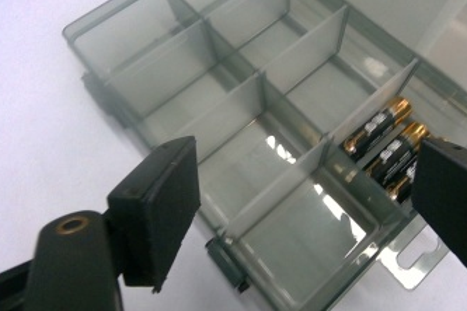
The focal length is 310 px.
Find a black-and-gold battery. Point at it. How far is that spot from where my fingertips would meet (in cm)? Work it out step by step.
Where the fingertips would meet: pixel (301, 160), depth: about 11.2 cm
Black-and-gold battery: pixel (394, 157), depth: about 16.0 cm
Forward = object depth - fingertip depth = 16.0 - 11.2 = 4.8 cm
Right of the fingertips: about 5.3 cm
Down from the fingertips: about 0.1 cm
Total distance = sqrt(forward^2 + right^2 + down^2) = sqrt(4.8^2 + 5.3^2 + 0.1^2) = 7.2 cm
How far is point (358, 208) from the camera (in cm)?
16.6
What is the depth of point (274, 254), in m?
0.161
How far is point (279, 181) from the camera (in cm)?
13.4
